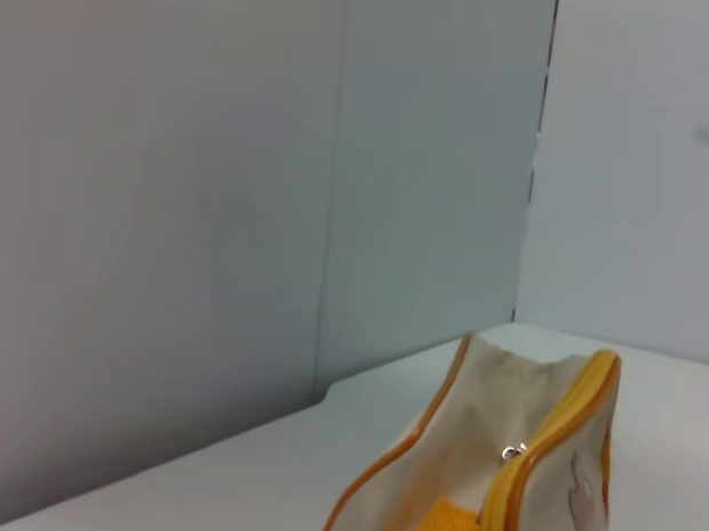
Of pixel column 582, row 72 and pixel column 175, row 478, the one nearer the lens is pixel column 175, row 478.
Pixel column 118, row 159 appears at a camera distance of 17 inches.
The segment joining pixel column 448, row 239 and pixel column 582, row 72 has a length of 11 inches.
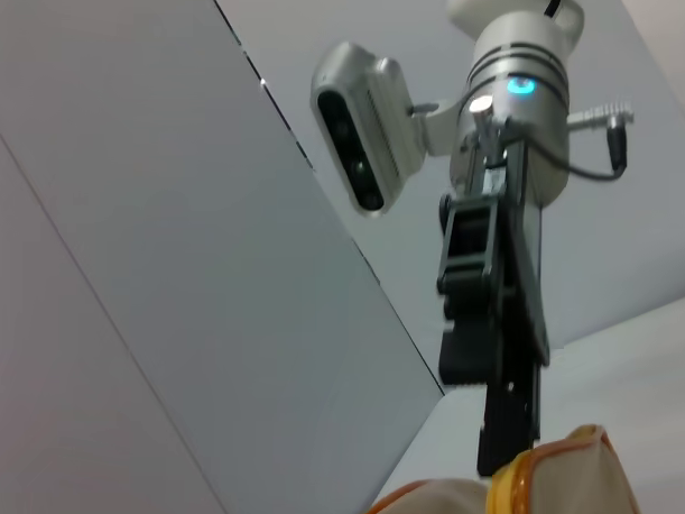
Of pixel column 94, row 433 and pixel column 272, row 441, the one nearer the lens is pixel column 94, row 433.
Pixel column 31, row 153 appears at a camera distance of 22 inches.
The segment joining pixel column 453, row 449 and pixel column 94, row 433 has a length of 13 inches.
